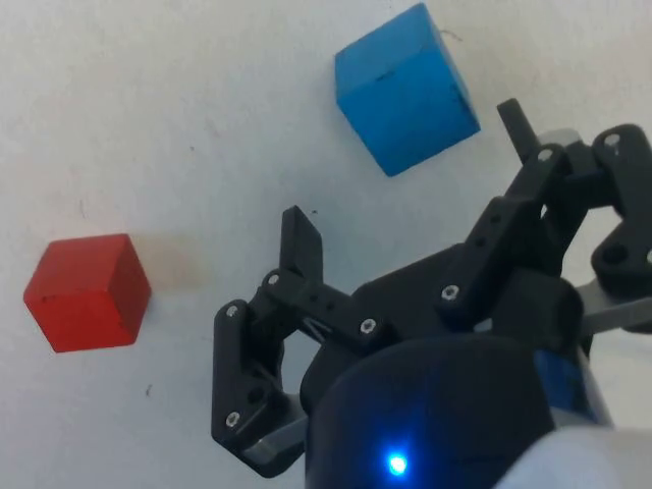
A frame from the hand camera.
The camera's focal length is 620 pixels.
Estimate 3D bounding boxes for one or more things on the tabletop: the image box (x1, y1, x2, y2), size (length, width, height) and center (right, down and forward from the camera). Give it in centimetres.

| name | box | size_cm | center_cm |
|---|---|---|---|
| blue cube | [335, 3, 480, 176] | [5.0, 4.9, 5.2] | [3.7, -7.6, 29.7] |
| red cube | [23, 234, 151, 352] | [5.1, 4.7, 5.1] | [-14.1, 2.7, 38.0] |

